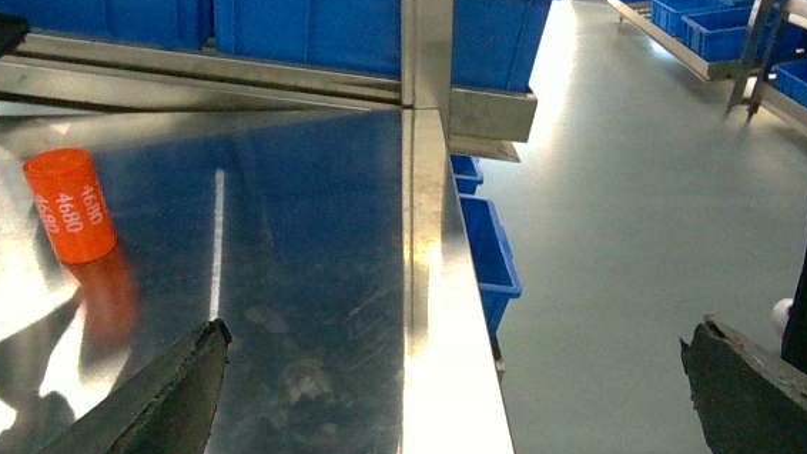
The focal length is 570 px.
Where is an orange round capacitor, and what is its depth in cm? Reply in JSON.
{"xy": [60, 174], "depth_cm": 43.2}
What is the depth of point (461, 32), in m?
0.797
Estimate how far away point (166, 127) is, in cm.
71.5
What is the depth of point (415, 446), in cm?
32.2
